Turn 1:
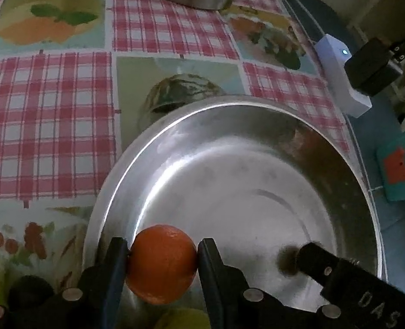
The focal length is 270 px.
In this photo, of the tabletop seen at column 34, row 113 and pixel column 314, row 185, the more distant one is pixel column 314, row 185.
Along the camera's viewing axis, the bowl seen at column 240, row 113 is 0.186 m out.
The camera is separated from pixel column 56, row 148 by 0.155 m.
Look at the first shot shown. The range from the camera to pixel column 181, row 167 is 0.176 m.
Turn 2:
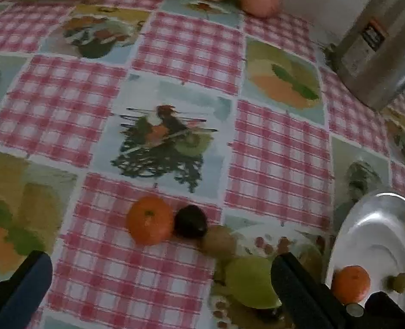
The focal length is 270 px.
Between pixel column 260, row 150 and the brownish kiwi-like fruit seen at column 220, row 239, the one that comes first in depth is the brownish kiwi-like fruit seen at column 220, row 239.
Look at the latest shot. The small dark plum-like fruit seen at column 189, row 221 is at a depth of 0.200 m.
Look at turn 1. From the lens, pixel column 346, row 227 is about 0.209 m away.
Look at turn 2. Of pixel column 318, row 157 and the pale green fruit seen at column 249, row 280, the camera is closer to the pale green fruit seen at column 249, row 280.
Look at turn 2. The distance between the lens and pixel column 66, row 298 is 0.168 m.
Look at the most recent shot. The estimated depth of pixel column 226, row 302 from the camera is 0.199 m.
